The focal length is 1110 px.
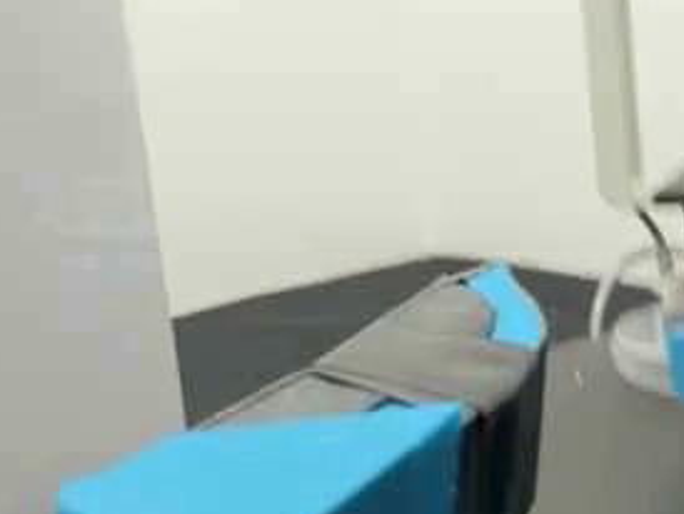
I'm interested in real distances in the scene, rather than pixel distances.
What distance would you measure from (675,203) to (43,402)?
392 millimetres

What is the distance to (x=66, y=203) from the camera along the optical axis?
459 millimetres

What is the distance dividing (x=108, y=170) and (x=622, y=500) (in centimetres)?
24.5

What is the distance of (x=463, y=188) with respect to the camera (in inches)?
55.26

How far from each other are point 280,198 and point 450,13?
310 millimetres

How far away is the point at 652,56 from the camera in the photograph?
3.813 feet

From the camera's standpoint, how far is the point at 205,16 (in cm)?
127.2

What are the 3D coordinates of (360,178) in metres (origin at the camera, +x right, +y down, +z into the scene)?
(0.024, -0.101, 1.417)

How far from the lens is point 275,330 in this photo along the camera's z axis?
1.163m

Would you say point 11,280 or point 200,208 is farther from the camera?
point 200,208

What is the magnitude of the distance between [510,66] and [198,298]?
45.7cm

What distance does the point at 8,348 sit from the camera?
443 millimetres

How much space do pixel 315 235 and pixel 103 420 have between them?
0.923 meters

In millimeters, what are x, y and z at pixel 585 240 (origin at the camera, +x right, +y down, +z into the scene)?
(277, -19, 1272)

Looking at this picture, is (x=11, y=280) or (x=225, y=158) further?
(x=225, y=158)

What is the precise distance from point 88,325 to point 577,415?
203 millimetres

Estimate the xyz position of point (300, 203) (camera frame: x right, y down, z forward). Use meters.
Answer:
(-0.051, -0.067, 1.370)

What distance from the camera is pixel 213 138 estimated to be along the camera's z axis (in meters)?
1.293

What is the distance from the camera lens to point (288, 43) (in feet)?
4.391

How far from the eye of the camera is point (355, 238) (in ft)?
4.659
